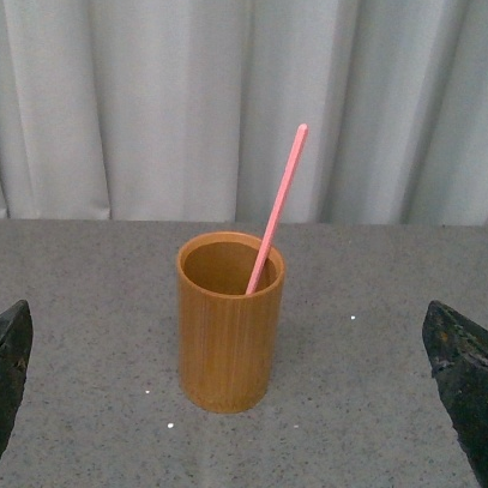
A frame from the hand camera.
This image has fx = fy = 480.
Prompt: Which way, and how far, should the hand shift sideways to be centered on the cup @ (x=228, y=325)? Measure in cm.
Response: Should be 2.7 cm right.

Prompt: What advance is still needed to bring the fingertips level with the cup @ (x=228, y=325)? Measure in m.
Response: Around 0.180 m forward.

